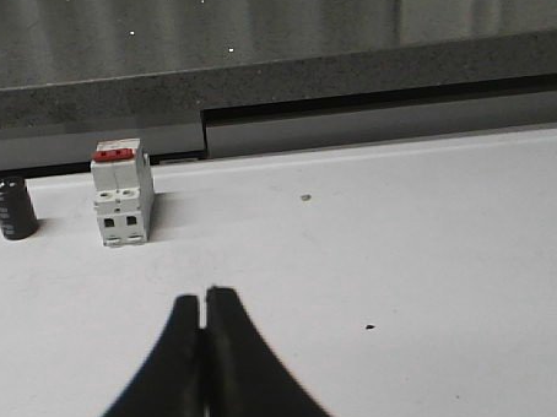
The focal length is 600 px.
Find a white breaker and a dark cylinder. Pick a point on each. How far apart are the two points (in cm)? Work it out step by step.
White breaker: at (120, 162), depth ≈ 46.1 cm
Dark cylinder: at (9, 193), depth ≈ 48.6 cm
Offset across the image ≈ 9.6 cm
Depth offset = 48.6 − 46.1 = 2.5 cm
Total distance = √(offset across the image² + depth offset²) = √(9.6² + 2.5²) = 9.9 cm
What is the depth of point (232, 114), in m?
0.593
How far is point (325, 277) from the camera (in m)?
0.410
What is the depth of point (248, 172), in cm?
55.9
